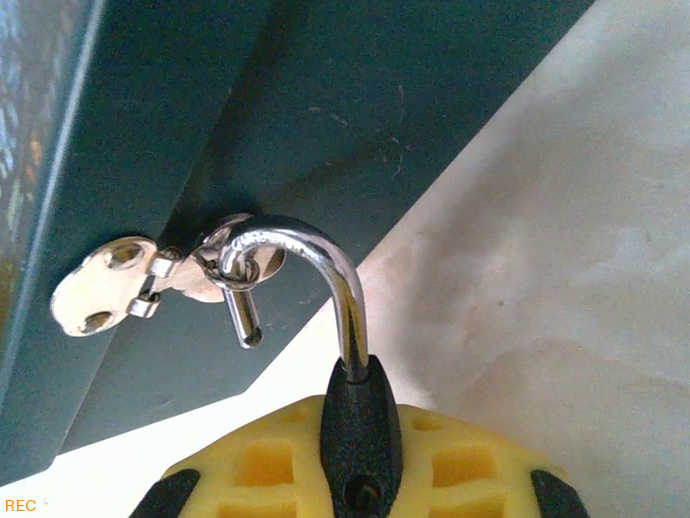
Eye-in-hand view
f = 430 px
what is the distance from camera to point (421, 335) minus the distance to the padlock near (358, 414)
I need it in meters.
0.026 m.
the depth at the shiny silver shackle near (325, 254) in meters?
0.067 m.
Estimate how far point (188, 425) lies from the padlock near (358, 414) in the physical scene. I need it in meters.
0.133 m.
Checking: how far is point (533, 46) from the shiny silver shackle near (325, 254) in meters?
0.054 m.
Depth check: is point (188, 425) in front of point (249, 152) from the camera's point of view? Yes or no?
No.
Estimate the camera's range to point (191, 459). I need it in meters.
0.067 m.
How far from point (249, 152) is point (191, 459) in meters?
0.049 m.
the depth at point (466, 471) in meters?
0.072 m.
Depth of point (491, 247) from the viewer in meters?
0.089 m.
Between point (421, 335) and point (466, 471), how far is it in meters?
0.035 m.
